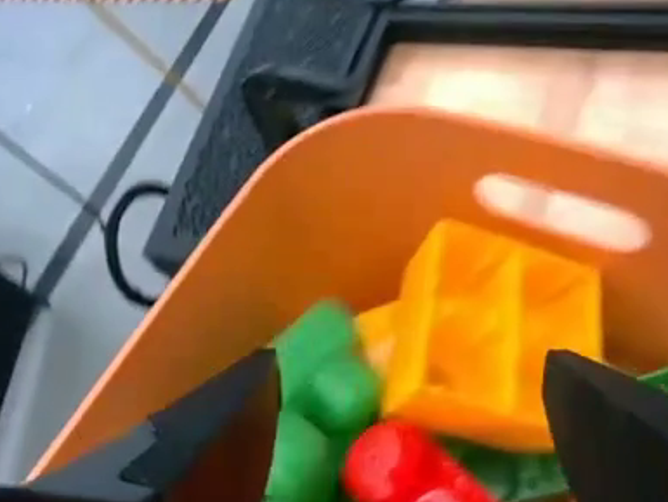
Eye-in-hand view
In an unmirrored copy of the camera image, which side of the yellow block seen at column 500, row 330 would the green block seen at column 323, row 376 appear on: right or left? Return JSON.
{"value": "left"}

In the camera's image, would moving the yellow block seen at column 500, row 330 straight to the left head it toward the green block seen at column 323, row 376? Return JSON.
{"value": "yes"}

